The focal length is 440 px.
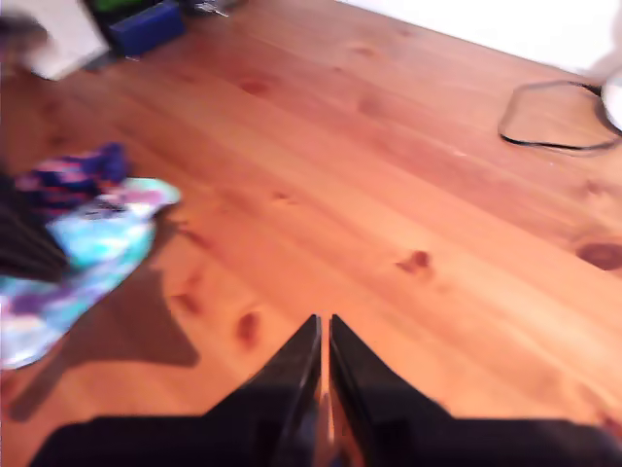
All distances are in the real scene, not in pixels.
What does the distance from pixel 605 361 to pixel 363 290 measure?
17.0cm

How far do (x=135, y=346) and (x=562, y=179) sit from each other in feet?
1.277

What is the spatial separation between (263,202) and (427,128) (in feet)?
0.620

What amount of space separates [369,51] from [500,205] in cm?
29.2

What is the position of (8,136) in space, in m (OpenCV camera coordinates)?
(-0.373, -0.117, 0.537)

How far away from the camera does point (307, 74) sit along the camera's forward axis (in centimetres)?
55.3

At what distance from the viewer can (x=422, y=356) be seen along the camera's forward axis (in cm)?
31.2

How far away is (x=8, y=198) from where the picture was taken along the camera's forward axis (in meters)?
0.167

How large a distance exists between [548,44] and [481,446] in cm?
55.2

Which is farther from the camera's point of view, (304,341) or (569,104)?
(569,104)

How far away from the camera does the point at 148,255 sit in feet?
1.298

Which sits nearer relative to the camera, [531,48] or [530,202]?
[530,202]

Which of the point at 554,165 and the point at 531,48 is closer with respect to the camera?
the point at 554,165

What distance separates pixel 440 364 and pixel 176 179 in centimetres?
31.0

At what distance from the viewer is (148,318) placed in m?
0.355

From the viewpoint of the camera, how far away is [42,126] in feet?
1.774

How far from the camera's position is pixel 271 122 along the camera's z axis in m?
0.501

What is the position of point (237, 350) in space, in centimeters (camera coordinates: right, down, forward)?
(-5.9, 8.7, 32.9)

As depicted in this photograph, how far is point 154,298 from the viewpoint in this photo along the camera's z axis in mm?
367

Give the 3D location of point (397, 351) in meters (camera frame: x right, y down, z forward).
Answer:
(0.058, 0.084, 0.316)

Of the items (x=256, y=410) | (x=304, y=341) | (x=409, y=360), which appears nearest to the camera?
(x=256, y=410)

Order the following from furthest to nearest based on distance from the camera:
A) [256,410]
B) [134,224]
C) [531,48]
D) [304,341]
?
[531,48], [134,224], [304,341], [256,410]

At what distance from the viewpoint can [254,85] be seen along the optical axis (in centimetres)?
55.0
